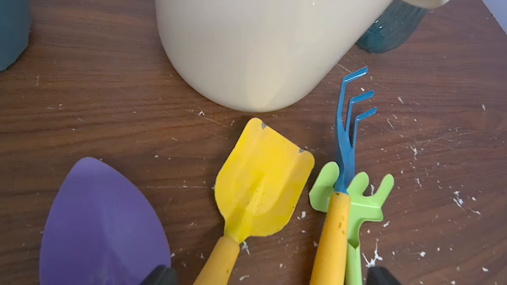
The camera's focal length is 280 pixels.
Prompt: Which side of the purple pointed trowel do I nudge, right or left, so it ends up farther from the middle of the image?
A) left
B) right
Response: B)

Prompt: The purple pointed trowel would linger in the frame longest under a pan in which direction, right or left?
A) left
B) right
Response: A)

